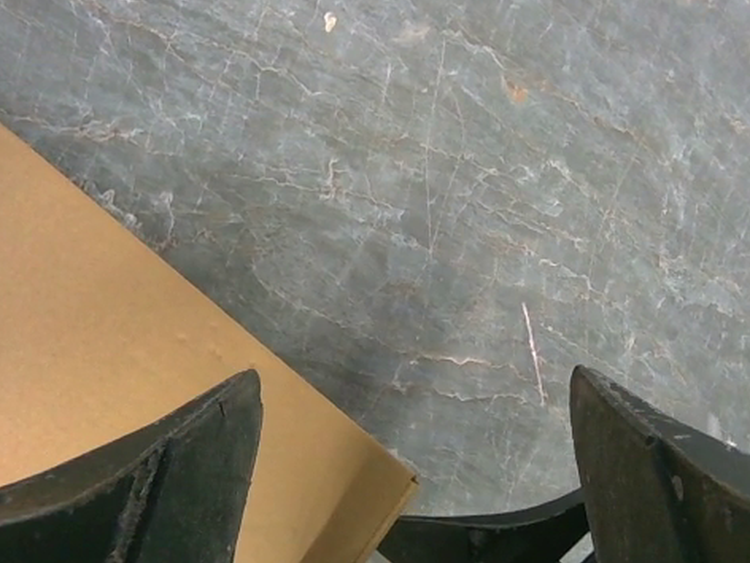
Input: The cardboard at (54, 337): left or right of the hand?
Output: left
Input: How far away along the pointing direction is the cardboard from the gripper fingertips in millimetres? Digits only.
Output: 53
